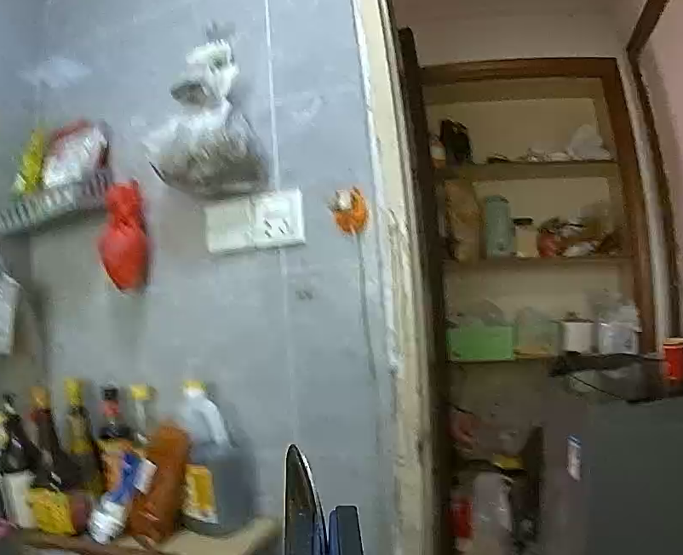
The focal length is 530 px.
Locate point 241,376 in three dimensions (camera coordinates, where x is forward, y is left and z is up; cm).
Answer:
(85.1, 16.7, -16.3)

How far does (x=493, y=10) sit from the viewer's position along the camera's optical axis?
1.99 meters

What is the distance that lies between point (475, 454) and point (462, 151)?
1189 millimetres

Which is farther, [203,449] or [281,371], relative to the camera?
[281,371]

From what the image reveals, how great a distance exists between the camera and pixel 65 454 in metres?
0.78

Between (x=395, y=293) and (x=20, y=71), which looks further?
(x=20, y=71)

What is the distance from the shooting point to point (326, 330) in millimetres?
823

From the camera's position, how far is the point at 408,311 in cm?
80.6

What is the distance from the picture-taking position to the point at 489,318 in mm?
2001

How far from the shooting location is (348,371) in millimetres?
812

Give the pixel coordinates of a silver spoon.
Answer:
(299, 496)

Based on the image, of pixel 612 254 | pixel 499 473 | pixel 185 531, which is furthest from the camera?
pixel 612 254

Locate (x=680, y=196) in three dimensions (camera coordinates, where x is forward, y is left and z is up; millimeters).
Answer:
(1523, -1154, 341)

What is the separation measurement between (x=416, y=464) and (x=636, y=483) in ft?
2.02

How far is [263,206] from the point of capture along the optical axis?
0.85 m

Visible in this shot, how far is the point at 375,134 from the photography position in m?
0.83

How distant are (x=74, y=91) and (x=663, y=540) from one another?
169.1cm

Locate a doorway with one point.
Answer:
(565, 291)

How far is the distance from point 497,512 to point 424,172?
113.6 centimetres
